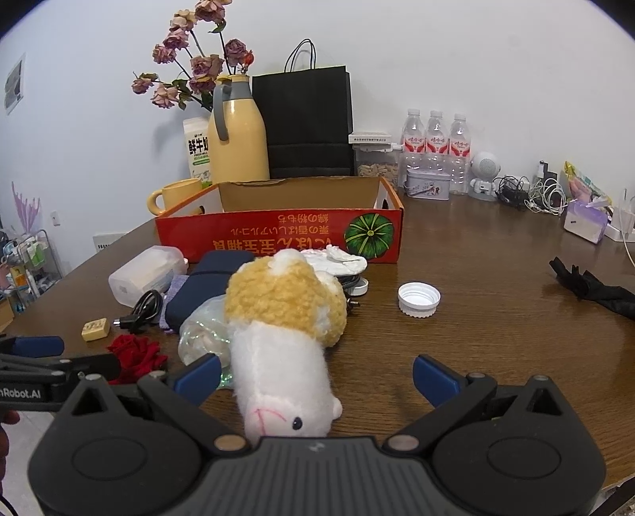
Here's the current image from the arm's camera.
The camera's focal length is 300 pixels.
(1) distance camera the point at 174,256
A) 24.8 inches B) 12.9 inches C) 92.7 inches D) 48.0 inches
Solution: B)
(2) Which is nearest the camera out of the point at 475,98 and the point at 338,371?
A) the point at 338,371 B) the point at 475,98
Solution: A)
(3) Hey, which is nearer the camera, the point at 551,185 or the point at 89,131?
A) the point at 551,185 B) the point at 89,131
Solution: A)
(4) Estimate the true distance between the point at 228,49 and the point at 338,371.
A) 19.6 inches B) 28.2 inches
Solution: B)
(5) Give an estimate of the distance between the point at 326,43 and the point at 174,256.
A) 7.4 inches B) 28.1 inches C) 14.4 inches D) 54.5 inches
Solution: B)
